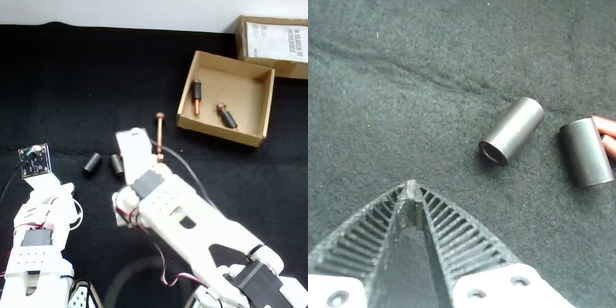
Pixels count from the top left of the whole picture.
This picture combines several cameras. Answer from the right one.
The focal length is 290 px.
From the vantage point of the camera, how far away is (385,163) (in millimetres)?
136

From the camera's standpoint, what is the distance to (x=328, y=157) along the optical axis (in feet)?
0.436

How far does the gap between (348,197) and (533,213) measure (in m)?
0.087

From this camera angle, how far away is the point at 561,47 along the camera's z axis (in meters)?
0.174

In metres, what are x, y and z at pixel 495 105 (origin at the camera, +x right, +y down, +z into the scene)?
(0.018, -0.026, 0.155)

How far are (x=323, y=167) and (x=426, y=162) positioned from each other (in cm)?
4.8

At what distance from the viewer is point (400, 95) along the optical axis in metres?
0.148

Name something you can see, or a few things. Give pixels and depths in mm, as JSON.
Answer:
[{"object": "loose sleeve", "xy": [512, 129], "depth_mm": 134}]

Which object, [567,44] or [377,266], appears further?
[567,44]

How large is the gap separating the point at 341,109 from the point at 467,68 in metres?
0.070

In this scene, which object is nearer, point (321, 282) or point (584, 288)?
point (321, 282)

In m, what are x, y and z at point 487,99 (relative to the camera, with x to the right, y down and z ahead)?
(0.014, -0.029, 0.156)

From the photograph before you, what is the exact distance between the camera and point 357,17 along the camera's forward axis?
15.9cm

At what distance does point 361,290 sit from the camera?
7.0 centimetres

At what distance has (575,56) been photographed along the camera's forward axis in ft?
0.569

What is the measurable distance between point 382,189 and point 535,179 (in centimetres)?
7.5

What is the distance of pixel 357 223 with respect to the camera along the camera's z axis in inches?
3.76
